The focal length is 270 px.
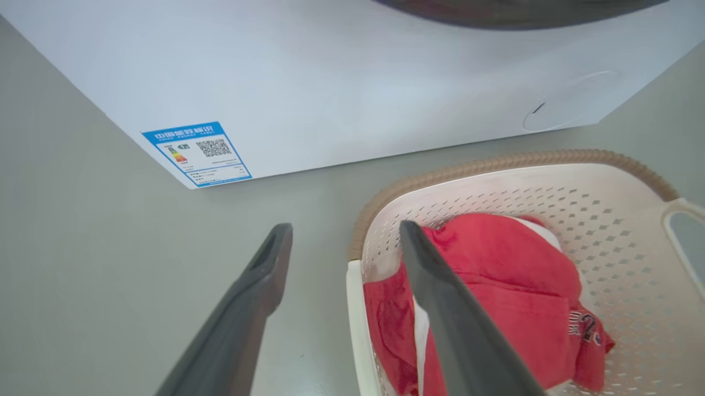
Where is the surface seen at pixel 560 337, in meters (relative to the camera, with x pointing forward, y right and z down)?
(0.216, 0.175, 0.123)

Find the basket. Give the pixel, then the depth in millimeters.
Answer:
(495, 164), 210 millimeters

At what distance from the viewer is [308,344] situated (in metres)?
0.280

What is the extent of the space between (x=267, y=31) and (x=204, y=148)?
14.1cm

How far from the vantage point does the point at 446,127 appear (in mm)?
304

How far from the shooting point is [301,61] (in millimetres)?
186

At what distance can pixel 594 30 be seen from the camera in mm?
203

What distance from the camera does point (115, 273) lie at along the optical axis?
1.009 ft

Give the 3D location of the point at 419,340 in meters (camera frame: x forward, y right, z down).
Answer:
(0.228, 0.059, 0.129)

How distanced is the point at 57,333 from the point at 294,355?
27.2 cm

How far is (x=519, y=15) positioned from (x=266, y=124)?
0.648ft

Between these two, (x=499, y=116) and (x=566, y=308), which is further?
(x=499, y=116)

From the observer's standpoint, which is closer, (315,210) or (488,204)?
(488,204)

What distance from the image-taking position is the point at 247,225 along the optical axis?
0.328 metres

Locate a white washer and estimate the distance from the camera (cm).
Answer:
(331, 83), 21.0 cm

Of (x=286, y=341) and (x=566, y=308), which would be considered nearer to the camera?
(x=566, y=308)

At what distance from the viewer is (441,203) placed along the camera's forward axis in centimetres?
24.2

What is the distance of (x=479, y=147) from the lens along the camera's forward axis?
0.371 m

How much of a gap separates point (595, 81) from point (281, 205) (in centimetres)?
37.7
